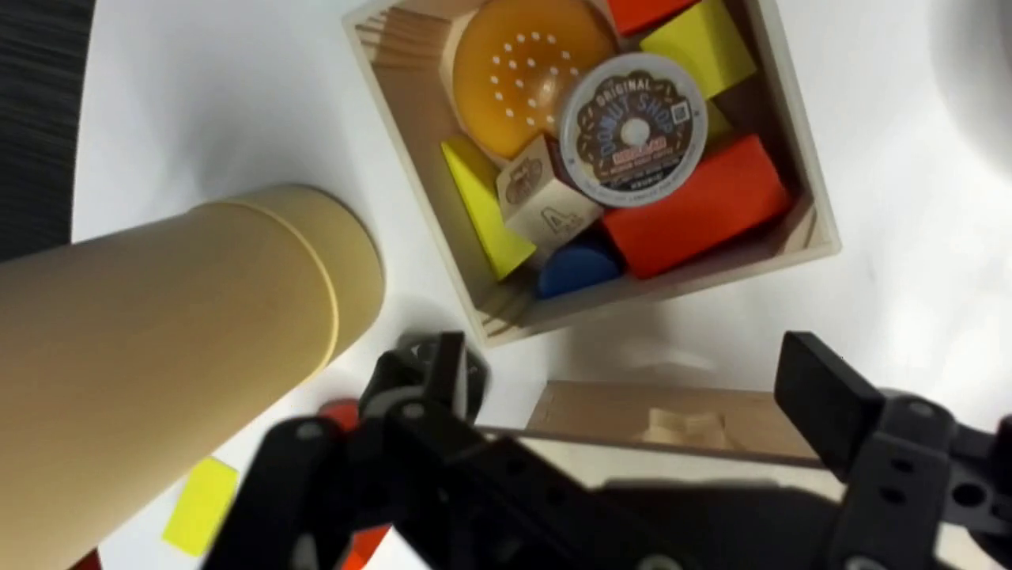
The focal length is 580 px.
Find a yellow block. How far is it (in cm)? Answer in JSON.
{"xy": [472, 169], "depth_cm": 24.0}
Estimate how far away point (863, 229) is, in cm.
23.7
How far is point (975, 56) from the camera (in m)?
0.21
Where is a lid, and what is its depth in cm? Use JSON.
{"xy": [634, 117], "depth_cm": 18.7}
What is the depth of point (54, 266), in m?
0.18
